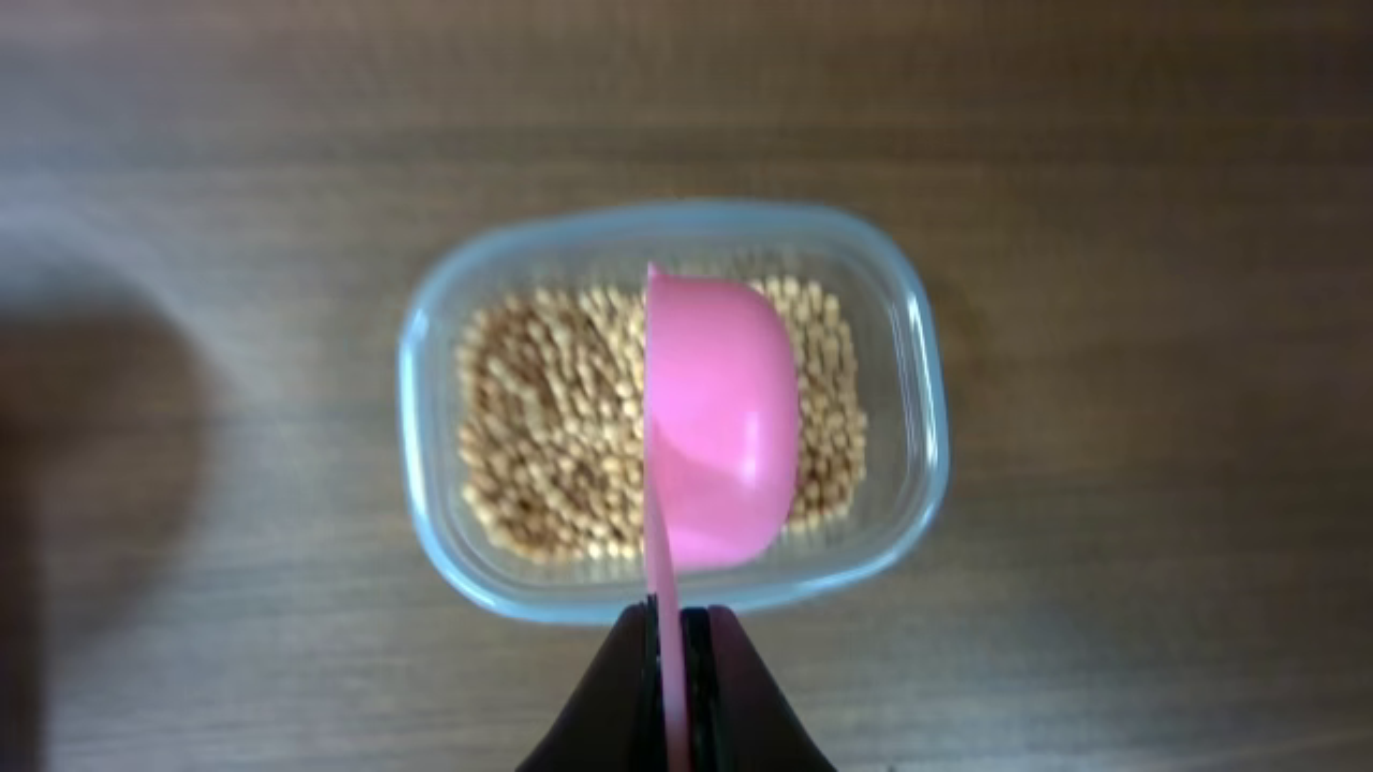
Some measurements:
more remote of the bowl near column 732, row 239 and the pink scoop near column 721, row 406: bowl
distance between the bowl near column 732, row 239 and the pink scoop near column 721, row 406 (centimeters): 9.0
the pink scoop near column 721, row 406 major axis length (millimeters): 63
